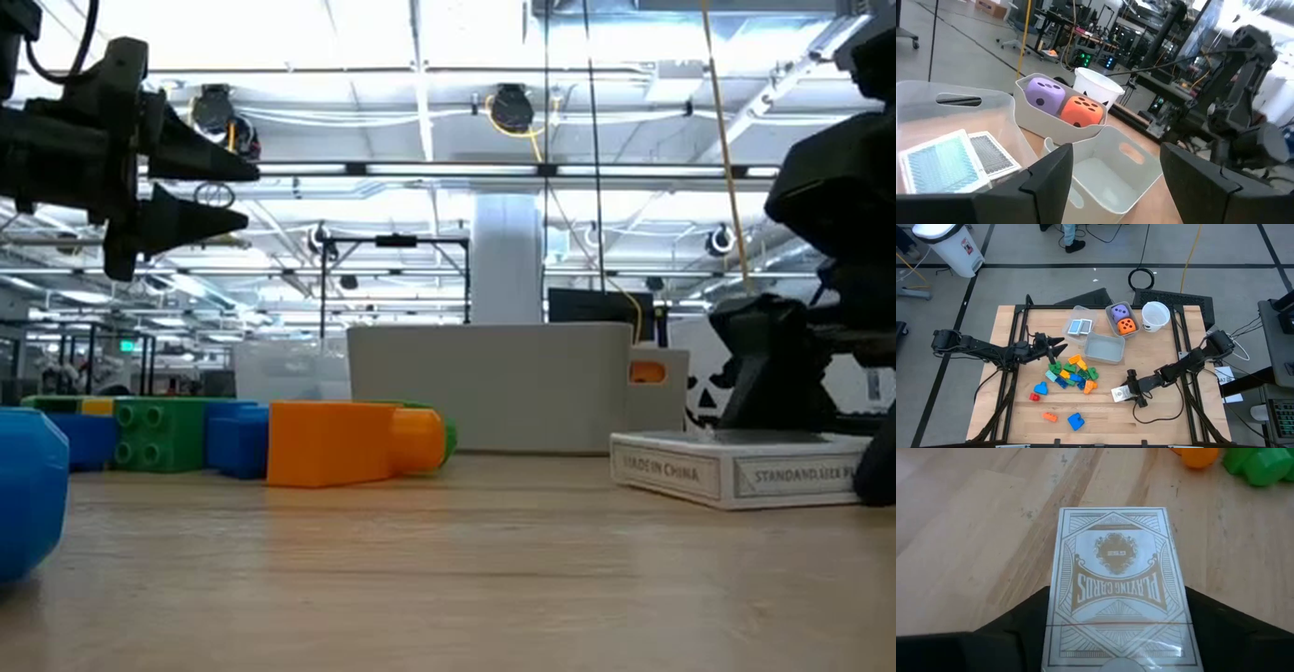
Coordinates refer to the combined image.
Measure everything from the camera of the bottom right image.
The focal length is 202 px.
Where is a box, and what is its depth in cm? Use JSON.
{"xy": [1114, 572], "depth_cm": 10.0}
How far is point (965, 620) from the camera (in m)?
0.103
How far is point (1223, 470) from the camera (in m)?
0.164
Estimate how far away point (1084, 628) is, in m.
0.087
